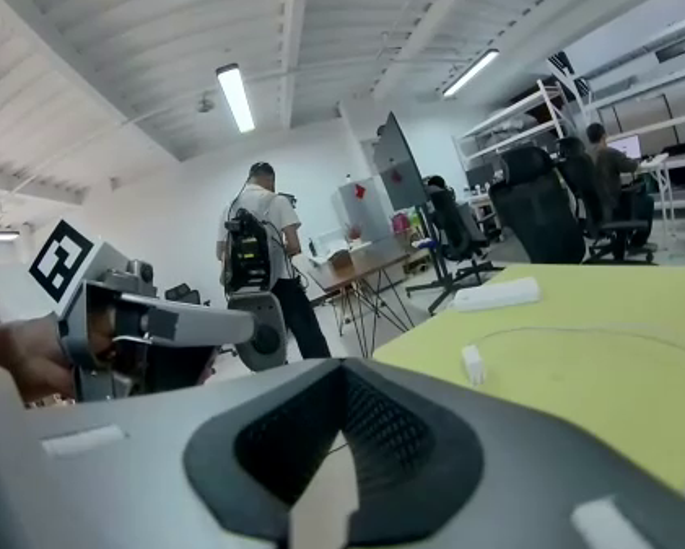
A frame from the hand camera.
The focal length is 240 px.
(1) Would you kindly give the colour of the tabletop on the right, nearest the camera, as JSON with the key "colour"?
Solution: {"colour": "yellow"}
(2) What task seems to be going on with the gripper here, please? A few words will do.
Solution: Possibly handling a white cable
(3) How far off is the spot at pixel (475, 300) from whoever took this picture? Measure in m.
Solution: 0.59 metres
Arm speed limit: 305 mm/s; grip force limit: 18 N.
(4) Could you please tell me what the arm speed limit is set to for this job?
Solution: 305 mm/s
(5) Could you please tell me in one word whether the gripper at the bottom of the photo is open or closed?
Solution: Open
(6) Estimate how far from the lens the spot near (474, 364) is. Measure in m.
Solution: 0.37 metres
